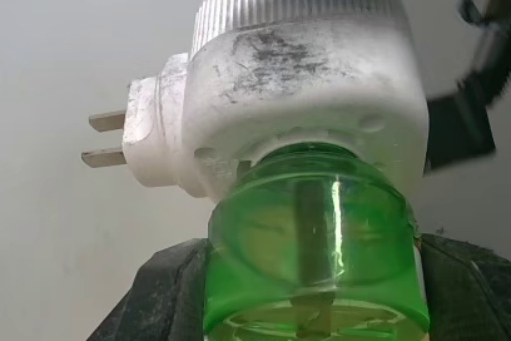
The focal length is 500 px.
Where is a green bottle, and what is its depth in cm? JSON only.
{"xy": [316, 281], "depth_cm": 8.0}
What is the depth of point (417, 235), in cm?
9.2
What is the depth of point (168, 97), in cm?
10.5
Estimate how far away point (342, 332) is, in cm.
9.0
